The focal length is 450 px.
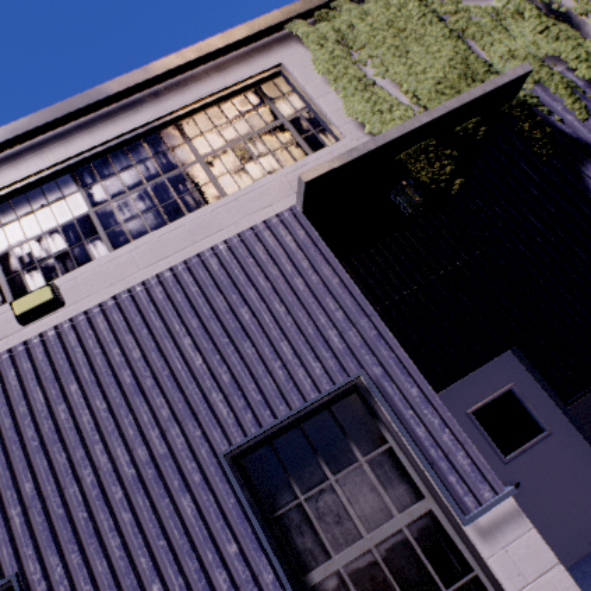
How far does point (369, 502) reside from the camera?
4.02m

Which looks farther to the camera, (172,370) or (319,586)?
(172,370)

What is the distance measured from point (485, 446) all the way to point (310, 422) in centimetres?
324

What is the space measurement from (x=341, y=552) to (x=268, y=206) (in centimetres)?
355

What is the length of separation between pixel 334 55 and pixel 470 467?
16.8 ft

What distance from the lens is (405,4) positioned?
6523 mm

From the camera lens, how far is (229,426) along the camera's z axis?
4.07 meters

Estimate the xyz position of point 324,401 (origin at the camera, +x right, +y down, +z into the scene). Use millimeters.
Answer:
(265, 1032, 4321)

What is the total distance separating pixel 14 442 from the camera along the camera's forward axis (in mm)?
3865

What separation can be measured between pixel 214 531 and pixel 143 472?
32.1 inches

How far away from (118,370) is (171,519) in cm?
146

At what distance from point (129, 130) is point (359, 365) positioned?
399cm

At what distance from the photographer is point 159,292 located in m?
4.59

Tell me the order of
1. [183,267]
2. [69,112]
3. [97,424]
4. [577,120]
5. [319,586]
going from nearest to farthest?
[319,586], [97,424], [183,267], [69,112], [577,120]

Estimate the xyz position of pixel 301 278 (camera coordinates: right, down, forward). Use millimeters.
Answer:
(37, -166, 4750)

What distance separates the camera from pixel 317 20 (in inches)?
251

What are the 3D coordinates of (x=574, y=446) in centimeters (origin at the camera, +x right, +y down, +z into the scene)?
(371, 205, 637)

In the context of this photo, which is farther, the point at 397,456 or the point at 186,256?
the point at 186,256

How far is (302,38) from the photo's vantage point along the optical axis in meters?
6.27

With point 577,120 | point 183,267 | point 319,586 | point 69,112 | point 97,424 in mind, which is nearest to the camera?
point 319,586

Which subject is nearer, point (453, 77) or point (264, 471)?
point (264, 471)

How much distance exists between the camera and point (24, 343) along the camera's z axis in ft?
14.0

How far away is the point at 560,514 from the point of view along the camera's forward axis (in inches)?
236
